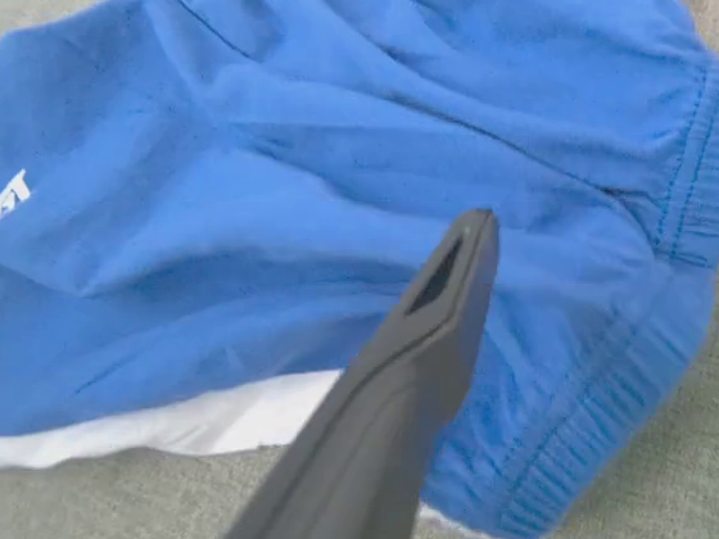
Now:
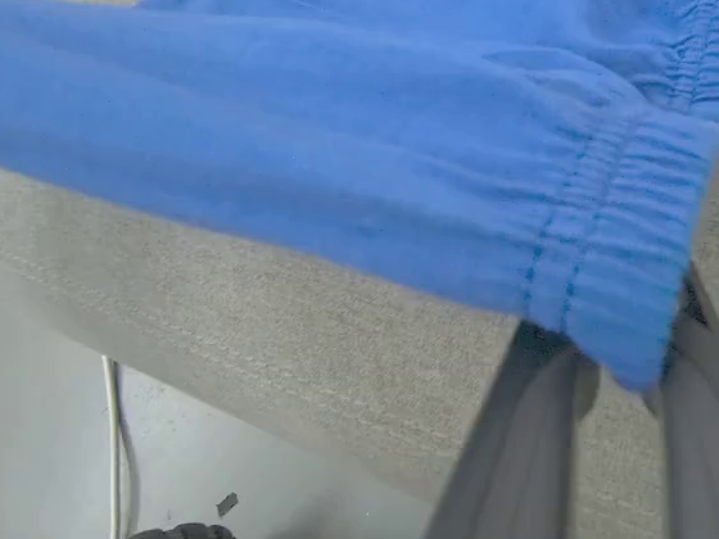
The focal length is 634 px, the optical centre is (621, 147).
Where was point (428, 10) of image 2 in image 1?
[167, 349]
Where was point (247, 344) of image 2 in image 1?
out of view
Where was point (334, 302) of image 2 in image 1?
out of view
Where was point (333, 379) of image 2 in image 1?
out of view
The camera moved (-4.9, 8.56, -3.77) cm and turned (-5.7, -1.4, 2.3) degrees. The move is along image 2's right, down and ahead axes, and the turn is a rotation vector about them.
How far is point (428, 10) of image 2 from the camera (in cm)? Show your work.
Match in image 1: (167, 349)
Lens distortion: too large to triangulate
Depth ≈ 20.7 cm
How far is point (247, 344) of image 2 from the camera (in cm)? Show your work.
Match in image 1: out of view, so can't triangulate
Depth ≈ 22.0 cm
